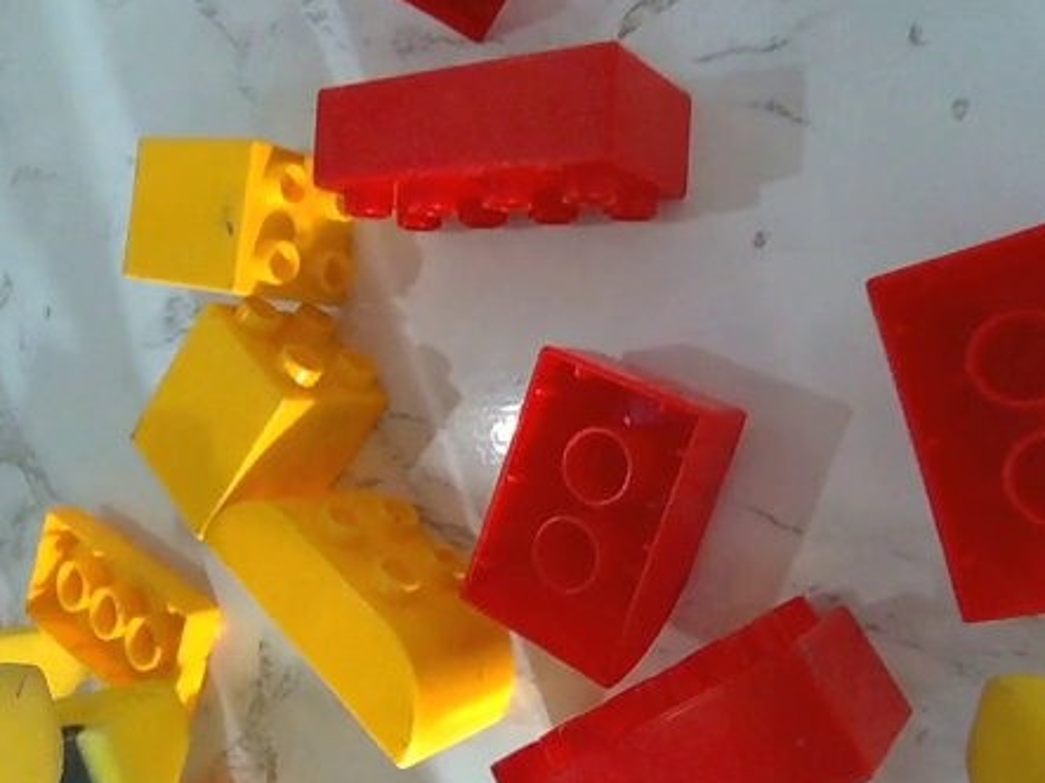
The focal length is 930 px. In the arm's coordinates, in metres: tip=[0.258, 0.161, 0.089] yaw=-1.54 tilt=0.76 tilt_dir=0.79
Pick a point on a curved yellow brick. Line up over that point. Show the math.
Curved yellow brick: at (345, 567)
Going straight down, the gripper lands at: (716, 630)
Offset right in the image: about -0.068 m
Offset up in the image: about 0.006 m
Image right, in the arm's axes = (cos(yaw), sin(yaw)) = (cos(-1.54), sin(-1.54)) = (0.031, -1.000)
Image up, in the arm's axes = (-sin(yaw), cos(yaw)) = (1.000, 0.031)
Move = offset right * image right + offset up * image up = -0.068 * (0.031, -1.000) + 0.006 * (1.000, 0.031) = (0.004, 0.068) m
Goal = tip + move = (0.258, 0.161) + (0.004, 0.068) = (0.262, 0.229) m
Distance to move = sqrt(0.004^2 + 0.068^2) = 0.068 m
Lined up already (within 0.02 m)? 0.068 >= 0.02, so no
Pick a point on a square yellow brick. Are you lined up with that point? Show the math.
Square yellow brick: at (234, 218)
Going straight down, the gripper lands at: (716, 630)
Offset right in the image: about -0.096 m
Offset up in the image: about 0.074 m
Image right, in the arm's axes = (cos(yaw), sin(yaw)) = (cos(-1.54), sin(-1.54)) = (0.031, -1.000)
Image up, in the arm's axes = (-sin(yaw), cos(yaw)) = (1.000, 0.031)
Move = offset right * image right + offset up * image up = -0.096 * (0.031, -1.000) + 0.074 * (1.000, 0.031) = (0.071, 0.098) m
Goal = tip + move = (0.258, 0.161) + (0.071, 0.098) = (0.329, 0.259) m
Distance to move = sqrt(0.071^2 + 0.098^2) = 0.121 m
Lined up (within 0.02 m)? 0.121 >= 0.02, so no
